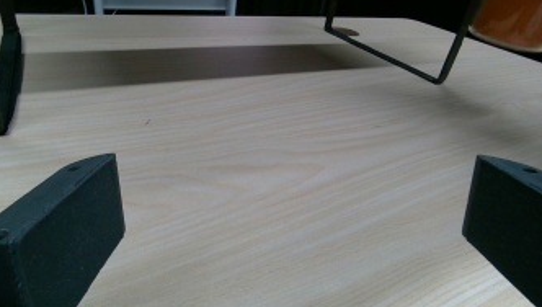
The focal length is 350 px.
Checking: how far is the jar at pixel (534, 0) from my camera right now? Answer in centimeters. Approx. 31.8 cm
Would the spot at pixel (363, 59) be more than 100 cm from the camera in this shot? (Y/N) N
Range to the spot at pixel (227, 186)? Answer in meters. Approx. 0.230 m
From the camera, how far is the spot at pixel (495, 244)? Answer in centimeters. Approx. 8.8 cm
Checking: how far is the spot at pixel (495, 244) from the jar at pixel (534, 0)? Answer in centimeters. Approx. 33.3 cm
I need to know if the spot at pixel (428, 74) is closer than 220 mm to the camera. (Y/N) N
